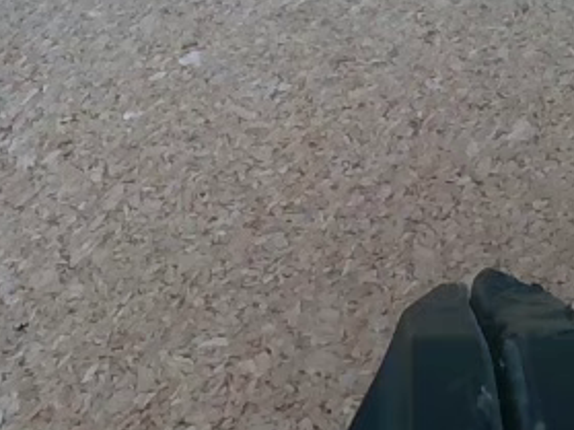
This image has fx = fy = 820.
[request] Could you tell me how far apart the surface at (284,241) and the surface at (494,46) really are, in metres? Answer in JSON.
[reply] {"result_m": 0.056}
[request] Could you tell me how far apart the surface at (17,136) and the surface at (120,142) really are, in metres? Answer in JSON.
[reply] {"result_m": 0.018}
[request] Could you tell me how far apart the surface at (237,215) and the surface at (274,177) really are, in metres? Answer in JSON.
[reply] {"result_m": 0.009}
